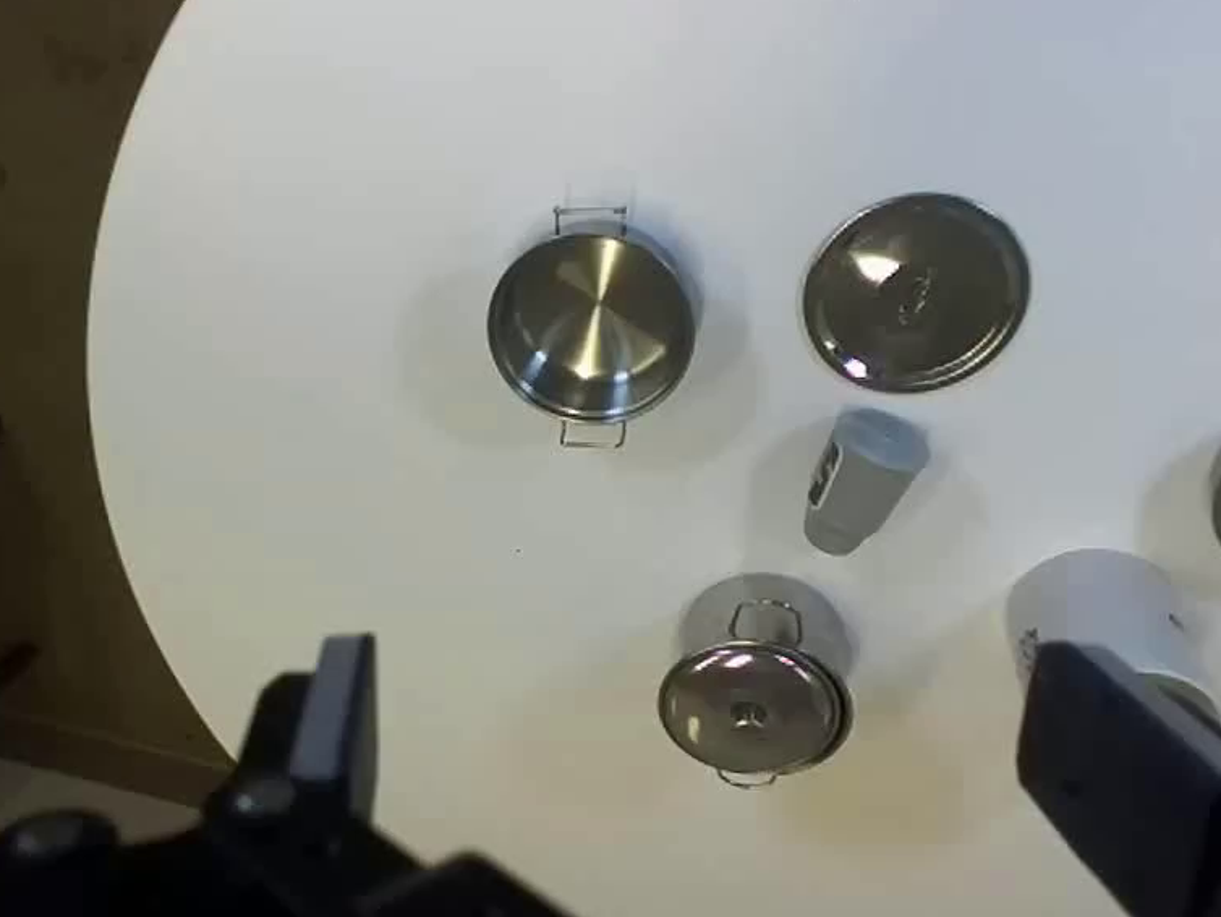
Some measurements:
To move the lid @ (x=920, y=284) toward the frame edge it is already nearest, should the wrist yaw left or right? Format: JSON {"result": "left"}
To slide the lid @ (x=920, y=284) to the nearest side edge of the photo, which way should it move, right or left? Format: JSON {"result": "right"}
